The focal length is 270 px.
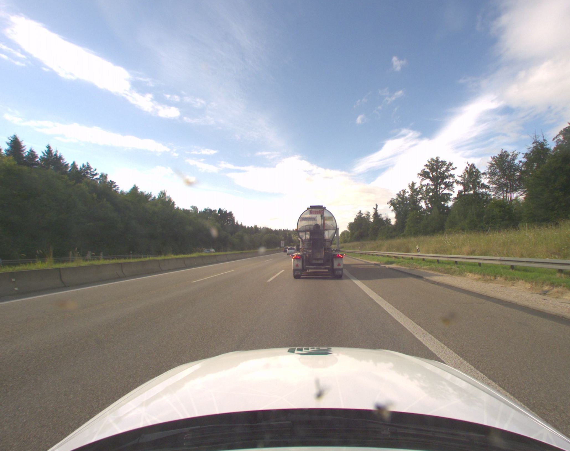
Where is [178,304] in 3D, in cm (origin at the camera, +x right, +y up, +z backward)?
(-289, -214, -748)

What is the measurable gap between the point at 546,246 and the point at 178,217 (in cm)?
6518

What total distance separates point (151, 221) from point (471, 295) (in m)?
56.8

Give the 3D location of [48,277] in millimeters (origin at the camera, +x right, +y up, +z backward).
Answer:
(-9287, -2073, -11308)

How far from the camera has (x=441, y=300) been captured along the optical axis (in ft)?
22.8

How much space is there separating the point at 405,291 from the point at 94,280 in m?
13.7

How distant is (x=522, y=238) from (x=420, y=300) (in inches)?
489

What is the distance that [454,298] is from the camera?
7050 millimetres

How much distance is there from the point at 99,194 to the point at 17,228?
48.4 feet

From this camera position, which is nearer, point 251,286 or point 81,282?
point 251,286

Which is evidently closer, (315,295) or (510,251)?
(315,295)

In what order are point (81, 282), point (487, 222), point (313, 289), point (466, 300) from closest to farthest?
point (466, 300), point (313, 289), point (81, 282), point (487, 222)

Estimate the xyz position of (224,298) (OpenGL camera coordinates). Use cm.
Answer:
(-180, -221, -821)

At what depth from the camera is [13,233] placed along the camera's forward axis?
1264 inches

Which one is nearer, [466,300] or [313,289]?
[466,300]

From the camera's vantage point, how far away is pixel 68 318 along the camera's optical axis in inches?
244

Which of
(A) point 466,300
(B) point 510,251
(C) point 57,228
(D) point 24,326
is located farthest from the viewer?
(C) point 57,228

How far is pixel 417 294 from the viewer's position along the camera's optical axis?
7.93 meters

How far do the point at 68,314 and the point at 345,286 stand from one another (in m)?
8.14

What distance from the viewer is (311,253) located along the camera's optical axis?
12.3 meters

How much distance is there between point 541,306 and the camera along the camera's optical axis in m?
5.71

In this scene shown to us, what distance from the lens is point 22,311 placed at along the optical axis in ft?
23.5

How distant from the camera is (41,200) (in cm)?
3398
